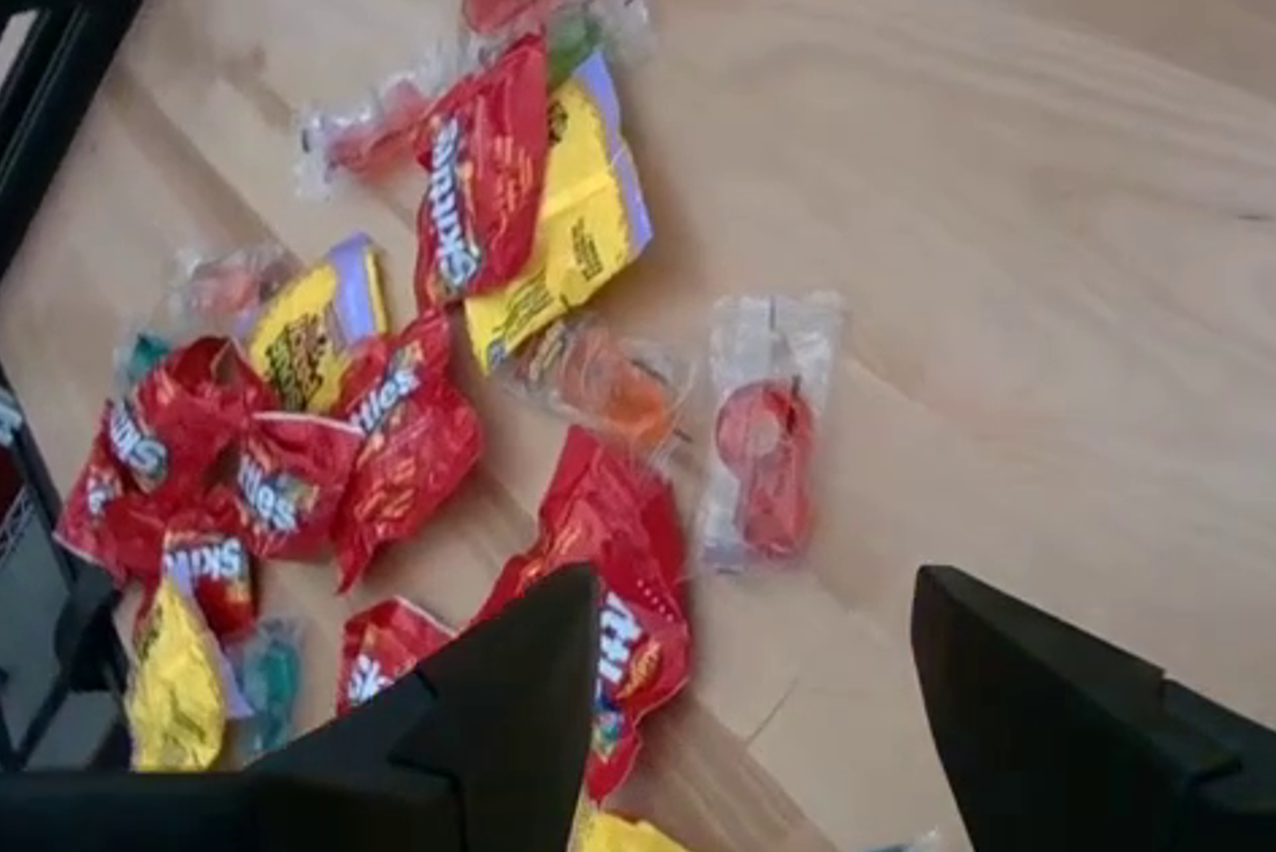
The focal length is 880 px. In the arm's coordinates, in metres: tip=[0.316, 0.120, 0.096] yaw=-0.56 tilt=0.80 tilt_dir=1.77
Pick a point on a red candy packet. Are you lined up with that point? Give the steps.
Red candy packet: at (409, 409)
Going straight down, the gripper lands at: (996, 597)
Gap right in the image ~ -0.178 m
Gap up in the image ~ 0.061 m
Image right, in the arm's axes = (cos(yaw), sin(yaw)) = (cos(-0.56), sin(-0.56)) = (0.847, -0.531)
Image up, in the arm's axes = (-sin(yaw), cos(yaw)) = (0.531, 0.847)
Move = gap right * image right + gap up * image up = -0.178 * (0.847, -0.531) + 0.061 * (0.531, 0.847) = (-0.118, 0.146) m
New position = tip + move = (0.316, 0.120) + (-0.118, 0.146) = (0.198, 0.266) m
Distance to move = sqrt((-0.118)**2 + 0.146**2) = 0.188 m
Lined up (within 0.02 m)? 0.188 >= 0.02, so no
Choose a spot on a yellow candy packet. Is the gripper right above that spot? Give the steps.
Yellow candy packet: at (596, 223)
Going straight down, the gripper lands at: (996, 597)
Gap right in the image ~ -0.105 m
Gap up in the image ~ 0.110 m
Image right, in the arm's axes = (cos(yaw), sin(yaw)) = (cos(-0.56), sin(-0.56)) = (0.847, -0.531)
Image up, in the arm's axes = (-sin(yaw), cos(yaw)) = (0.531, 0.847)
Move = gap right * image right + gap up * image up = -0.105 * (0.847, -0.531) + 0.110 * (0.531, 0.847) = (-0.031, 0.149) m
New position = tip + move = (0.316, 0.120) + (-0.031, 0.149) = (0.285, 0.269) m
Distance to move = sqrt((-0.031)**2 + 0.149**2) = 0.152 m
Lined up (within 0.02 m)? 0.152 >= 0.02, so no
